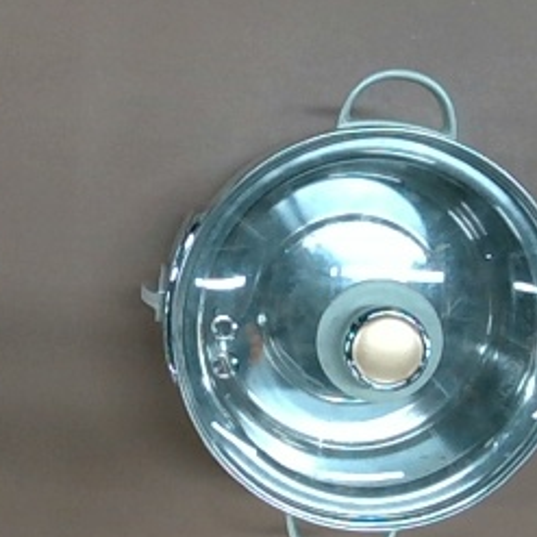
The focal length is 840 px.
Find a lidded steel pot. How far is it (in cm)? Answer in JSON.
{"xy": [377, 344], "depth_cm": 44.6}
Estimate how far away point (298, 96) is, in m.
0.62
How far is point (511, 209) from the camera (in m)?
0.49
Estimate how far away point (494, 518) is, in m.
0.64
